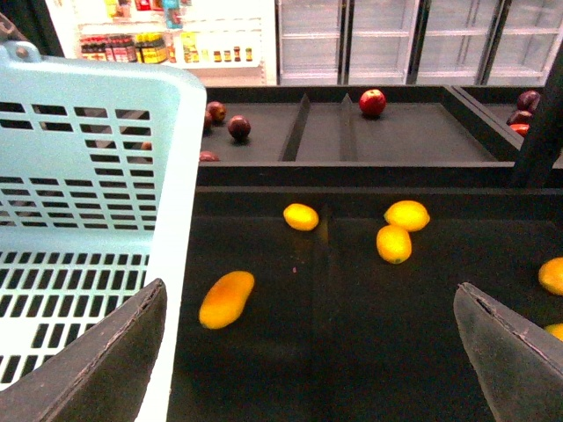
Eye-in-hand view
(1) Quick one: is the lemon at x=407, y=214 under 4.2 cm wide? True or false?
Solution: False
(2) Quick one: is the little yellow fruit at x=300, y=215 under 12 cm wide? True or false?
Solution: True
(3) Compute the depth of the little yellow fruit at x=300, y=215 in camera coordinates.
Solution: Depth: 73.8 cm.
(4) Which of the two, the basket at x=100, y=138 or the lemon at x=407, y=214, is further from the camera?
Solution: The lemon, I'd say.
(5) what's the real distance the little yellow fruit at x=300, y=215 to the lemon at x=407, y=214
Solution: About 22.1 cm apart.
